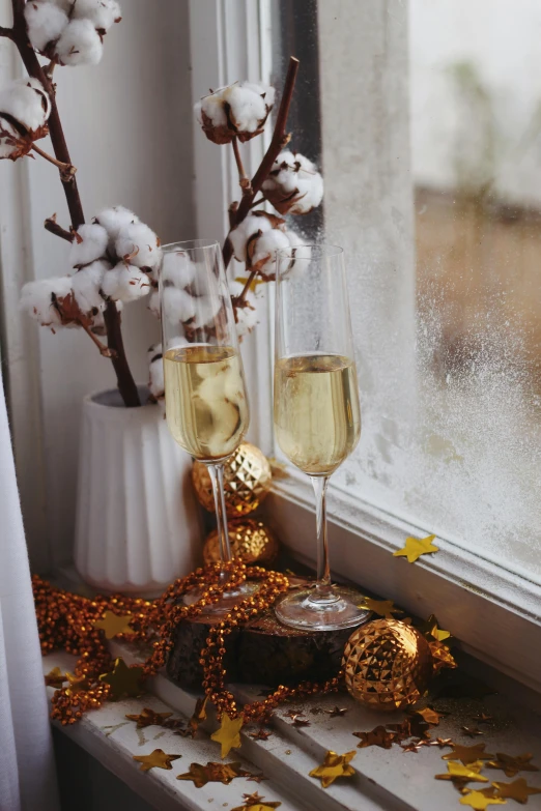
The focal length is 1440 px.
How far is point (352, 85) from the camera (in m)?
0.899
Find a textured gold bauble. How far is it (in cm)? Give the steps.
Position in the image: (387, 664)
Edges: (372, 621), (401, 707)
Span in pixels = sqrt((401 - 372)^2 + (707 - 621)^2) = 91 px
Real span ≈ 5.1 cm
Depth = focal length * real span / span in pixels = 1440 * 5.1 / 91 = 80.7 cm
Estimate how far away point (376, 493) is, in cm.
94.3
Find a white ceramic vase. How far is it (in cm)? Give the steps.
Position in the image: (133, 500)
Edges: (116, 390), (145, 596)
Span in pixels = sqrt((145 - 116)^2 + (596 - 390)^2) = 208 px
Real span ≈ 13.7 cm
Depth = focal length * real span / span in pixels = 1440 * 13.7 / 208 = 94.8 cm
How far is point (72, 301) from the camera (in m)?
0.877
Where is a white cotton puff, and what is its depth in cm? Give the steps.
Position in the image: (293, 184)
Edges: (284, 151), (303, 213)
Span in pixels = sqrt((303 - 284)^2 + (213 - 151)^2) = 65 px
Real span ≈ 3.9 cm
Depth = focal length * real span / span in pixels = 1440 * 3.9 / 65 = 86.4 cm
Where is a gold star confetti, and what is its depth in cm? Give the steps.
Position in the image: (214, 774)
Edges: (176, 778), (254, 775)
Span in pixels = sqrt((254 - 176)^2 + (778 - 775)^2) = 78 px
Real span ≈ 4.3 cm
Depth = focal length * real span / span in pixels = 1440 * 4.3 / 78 = 79.4 cm
